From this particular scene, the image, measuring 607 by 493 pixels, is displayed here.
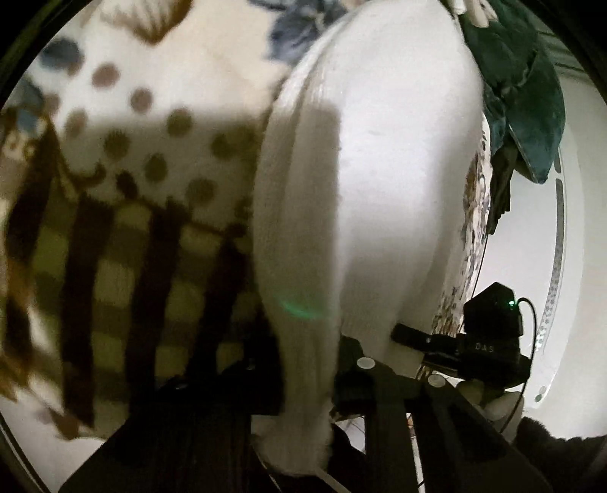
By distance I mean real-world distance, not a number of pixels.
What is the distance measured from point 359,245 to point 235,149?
3.71 inches

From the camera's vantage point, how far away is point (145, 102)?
55 millimetres

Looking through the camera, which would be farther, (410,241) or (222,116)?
(410,241)

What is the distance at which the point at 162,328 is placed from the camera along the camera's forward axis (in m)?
0.082

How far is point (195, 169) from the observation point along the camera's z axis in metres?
0.076

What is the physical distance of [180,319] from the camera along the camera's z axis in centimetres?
8.6

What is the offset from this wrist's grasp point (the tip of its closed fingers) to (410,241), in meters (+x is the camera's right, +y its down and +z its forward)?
(0.088, -0.050, 0.049)

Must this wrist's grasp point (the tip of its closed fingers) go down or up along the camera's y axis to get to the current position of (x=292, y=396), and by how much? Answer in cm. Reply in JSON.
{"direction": "down", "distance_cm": 2.2}

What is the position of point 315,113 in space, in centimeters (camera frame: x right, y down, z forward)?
(0.5, -6.7, 9.1)

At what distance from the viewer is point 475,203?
367 mm

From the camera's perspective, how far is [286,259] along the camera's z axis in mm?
96

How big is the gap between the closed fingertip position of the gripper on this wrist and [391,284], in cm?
8.4

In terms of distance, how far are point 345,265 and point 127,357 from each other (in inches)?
5.03

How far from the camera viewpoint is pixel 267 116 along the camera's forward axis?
87 mm

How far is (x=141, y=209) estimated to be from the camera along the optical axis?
6.8 centimetres

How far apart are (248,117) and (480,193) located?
0.535 m

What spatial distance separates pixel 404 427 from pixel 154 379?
104mm

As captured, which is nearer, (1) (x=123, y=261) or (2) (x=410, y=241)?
(1) (x=123, y=261)

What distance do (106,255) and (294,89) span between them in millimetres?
103

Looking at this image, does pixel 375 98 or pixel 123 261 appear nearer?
pixel 123 261

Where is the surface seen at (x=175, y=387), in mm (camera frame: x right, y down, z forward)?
(-45, 45, 63)

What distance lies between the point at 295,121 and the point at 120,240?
0.085 meters

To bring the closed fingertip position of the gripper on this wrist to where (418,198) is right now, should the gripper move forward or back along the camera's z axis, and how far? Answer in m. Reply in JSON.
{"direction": "forward", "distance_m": 0.045}

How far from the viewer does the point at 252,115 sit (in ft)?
0.270

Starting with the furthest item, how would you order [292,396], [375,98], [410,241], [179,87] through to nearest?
[410,241] → [375,98] → [292,396] → [179,87]

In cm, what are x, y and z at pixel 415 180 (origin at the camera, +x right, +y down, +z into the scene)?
(9.1, -6.5, 16.8)

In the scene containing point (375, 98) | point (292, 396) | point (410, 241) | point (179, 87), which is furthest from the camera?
point (410, 241)
